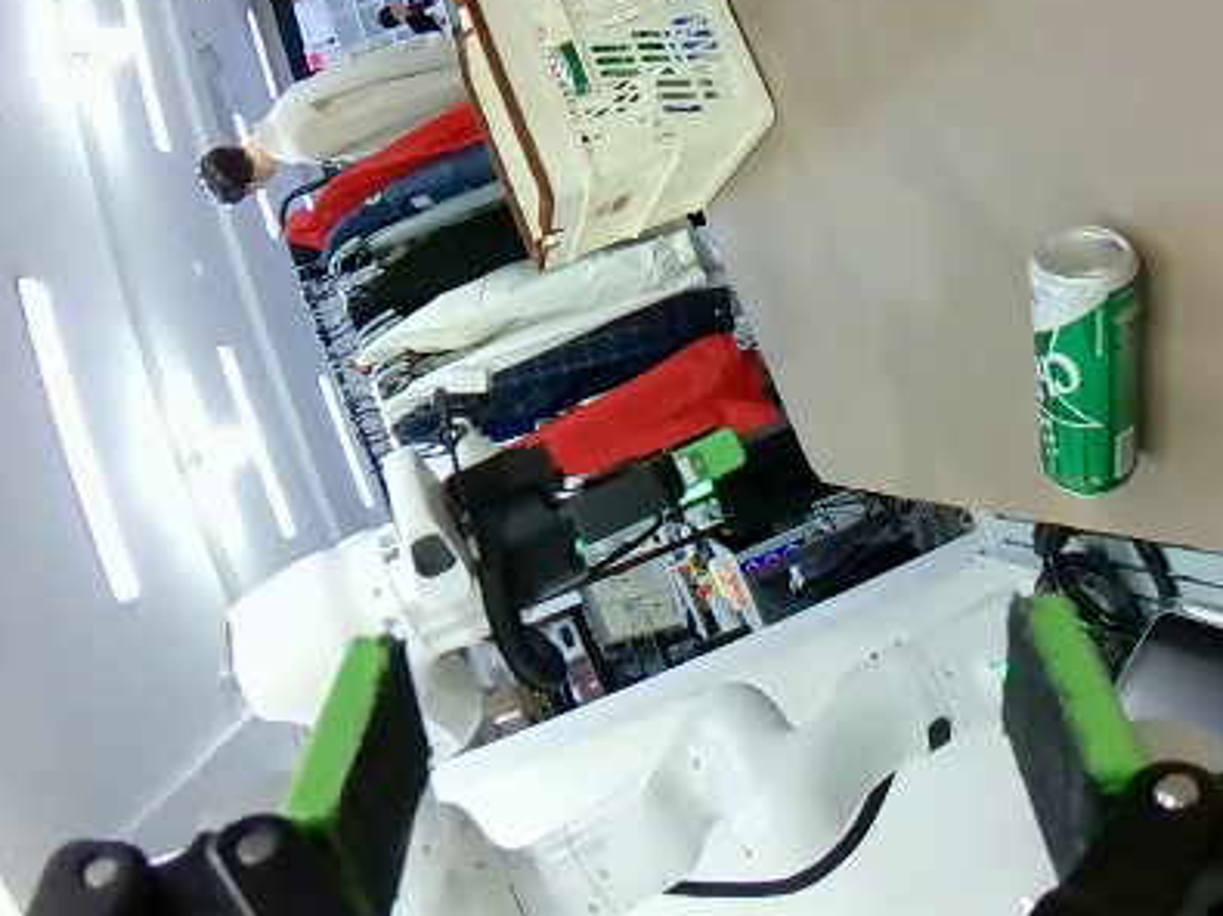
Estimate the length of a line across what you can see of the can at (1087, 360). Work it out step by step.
True size ≈ 5.1 cm
Edges: (1035, 360), (1140, 360)
Apparent size = 1140 − 1035 = 105 px
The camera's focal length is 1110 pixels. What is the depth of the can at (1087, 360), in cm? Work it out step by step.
Depth = focal length × true size ÷ apparent size = 1110 × 5.1 ÷ 105 = 53.9 cm
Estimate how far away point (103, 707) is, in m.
2.662
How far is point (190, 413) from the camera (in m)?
4.531
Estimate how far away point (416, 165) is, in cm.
229.1
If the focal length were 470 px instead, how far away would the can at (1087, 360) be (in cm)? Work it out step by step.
Depth = focal length × true size ÷ apparent size = 470 × 5.1 ÷ 105 = 22.8 cm
